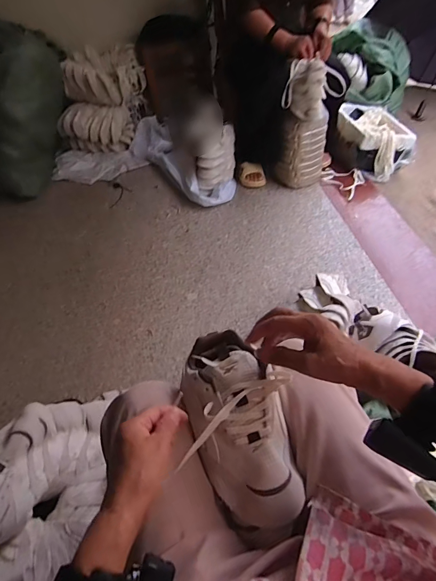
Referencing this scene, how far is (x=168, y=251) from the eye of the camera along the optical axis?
129.8 cm

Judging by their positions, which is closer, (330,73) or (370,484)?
(370,484)

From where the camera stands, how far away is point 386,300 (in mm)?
1088

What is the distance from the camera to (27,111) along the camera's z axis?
146.1cm

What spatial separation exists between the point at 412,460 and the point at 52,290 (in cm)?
113.1

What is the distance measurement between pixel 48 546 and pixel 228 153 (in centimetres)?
136.0

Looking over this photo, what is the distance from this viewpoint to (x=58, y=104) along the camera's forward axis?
1.59 meters

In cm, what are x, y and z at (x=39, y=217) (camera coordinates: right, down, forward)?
(-72.6, -29.8, 143.0)

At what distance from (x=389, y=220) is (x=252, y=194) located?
552 mm

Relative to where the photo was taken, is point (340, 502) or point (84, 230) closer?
point (340, 502)

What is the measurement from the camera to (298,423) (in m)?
0.46

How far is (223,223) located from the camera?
137.7 centimetres

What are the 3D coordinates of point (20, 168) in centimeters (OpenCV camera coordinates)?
(-83.3, -51.4, 148.2)

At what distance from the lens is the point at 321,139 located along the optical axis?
4.481 feet

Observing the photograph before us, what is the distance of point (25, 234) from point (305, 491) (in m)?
1.35

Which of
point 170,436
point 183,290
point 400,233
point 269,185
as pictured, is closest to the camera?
point 170,436

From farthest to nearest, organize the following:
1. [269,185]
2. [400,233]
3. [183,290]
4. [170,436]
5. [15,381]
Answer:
[269,185] > [400,233] > [183,290] > [15,381] > [170,436]

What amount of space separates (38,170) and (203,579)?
168.2 cm

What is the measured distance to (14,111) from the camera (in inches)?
55.25

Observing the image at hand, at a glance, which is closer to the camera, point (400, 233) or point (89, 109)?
point (400, 233)

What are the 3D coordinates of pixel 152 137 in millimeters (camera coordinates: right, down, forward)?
(-326, -766, 1755)

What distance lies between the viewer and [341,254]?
48.44 inches

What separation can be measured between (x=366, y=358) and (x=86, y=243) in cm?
120.3
